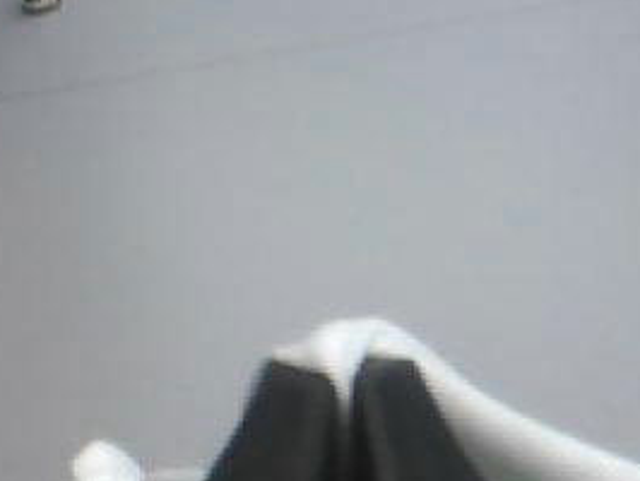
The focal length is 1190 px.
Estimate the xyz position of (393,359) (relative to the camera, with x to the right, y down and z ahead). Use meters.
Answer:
(0.007, 0.011, 0.114)

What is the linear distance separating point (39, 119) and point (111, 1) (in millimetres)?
375

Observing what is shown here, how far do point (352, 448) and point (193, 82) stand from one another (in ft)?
6.605

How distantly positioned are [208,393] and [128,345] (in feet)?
0.486

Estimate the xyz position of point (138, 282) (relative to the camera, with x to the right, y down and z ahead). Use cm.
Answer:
(-26.1, 5.9, 172.8)

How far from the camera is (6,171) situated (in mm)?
1941

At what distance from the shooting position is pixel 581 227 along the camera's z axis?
1.745 meters

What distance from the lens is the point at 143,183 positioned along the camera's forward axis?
189.2cm

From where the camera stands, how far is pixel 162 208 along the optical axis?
1.845 metres

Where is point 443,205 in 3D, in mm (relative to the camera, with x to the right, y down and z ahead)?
(188, -53, 1800)

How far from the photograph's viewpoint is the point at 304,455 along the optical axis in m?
0.096

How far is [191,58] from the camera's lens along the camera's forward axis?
84.30 inches

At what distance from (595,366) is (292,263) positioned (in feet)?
1.488

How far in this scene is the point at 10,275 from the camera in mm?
1759

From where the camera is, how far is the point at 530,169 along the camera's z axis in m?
1.857

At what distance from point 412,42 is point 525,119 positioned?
11.80 inches

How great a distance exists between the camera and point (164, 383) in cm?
158.6

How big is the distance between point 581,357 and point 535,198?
0.324 m
